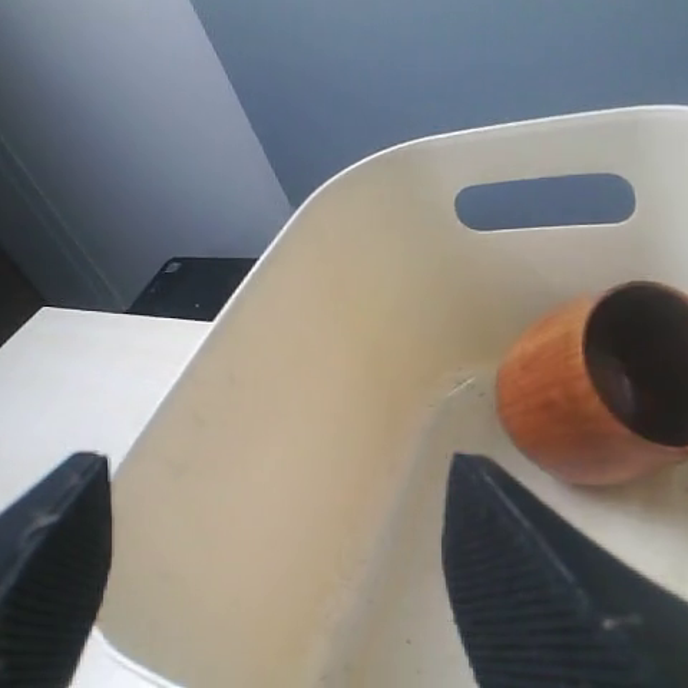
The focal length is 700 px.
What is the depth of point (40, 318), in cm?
67.6
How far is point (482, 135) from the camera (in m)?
0.304
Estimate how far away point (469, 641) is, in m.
0.108
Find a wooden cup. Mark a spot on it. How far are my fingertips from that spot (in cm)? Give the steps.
Where the fingertips would meet: at (281, 501), depth ~ 12.0 cm
Wooden cup: at (619, 386), depth ~ 31.8 cm
Ahead = object depth - fingertip depth = 31.8 - 12.0 = 19.8 cm
Right of the fingertips ~ 15.0 cm
Down from the fingertips ~ 0.0 cm
Total distance = sqrt(ahead**2 + right**2 + down**2) = sqrt(19.8**2 + 15.0**2 + 0.0**2) = 24.8 cm
